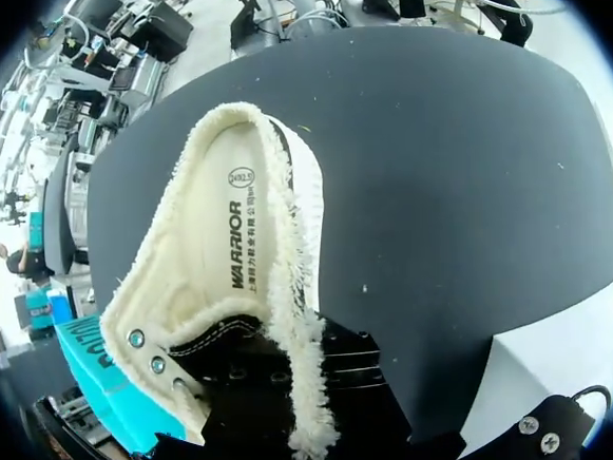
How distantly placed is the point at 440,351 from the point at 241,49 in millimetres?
1160

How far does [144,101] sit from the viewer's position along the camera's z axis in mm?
1228

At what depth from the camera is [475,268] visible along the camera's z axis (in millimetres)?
165

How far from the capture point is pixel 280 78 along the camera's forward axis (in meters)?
0.216

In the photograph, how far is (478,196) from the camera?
16.3cm

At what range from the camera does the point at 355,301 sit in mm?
197

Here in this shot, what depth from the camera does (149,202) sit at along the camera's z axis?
10.79 inches

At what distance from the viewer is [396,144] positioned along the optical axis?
7.28 inches

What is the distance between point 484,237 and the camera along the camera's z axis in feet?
0.531

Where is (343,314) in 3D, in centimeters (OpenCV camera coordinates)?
(3.5, 8.1, 20.0)

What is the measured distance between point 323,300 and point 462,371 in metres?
0.184

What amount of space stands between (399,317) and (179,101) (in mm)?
406

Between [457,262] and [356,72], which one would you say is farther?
[356,72]

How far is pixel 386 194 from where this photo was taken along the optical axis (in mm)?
189

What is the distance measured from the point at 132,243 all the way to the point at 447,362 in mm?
471

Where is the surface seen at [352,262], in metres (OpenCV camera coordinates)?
(0.042, 0.029, 0.197)

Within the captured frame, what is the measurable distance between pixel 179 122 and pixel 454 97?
0.352 metres

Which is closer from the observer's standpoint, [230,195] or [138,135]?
[230,195]

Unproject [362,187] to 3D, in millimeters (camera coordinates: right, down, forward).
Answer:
(50, -39, 194)

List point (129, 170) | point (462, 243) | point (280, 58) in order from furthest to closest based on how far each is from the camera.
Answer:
point (129, 170) → point (280, 58) → point (462, 243)

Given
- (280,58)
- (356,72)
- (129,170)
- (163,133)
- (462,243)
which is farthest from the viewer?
(129,170)

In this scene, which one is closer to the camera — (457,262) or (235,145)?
(235,145)

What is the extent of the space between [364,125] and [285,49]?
6.15 inches
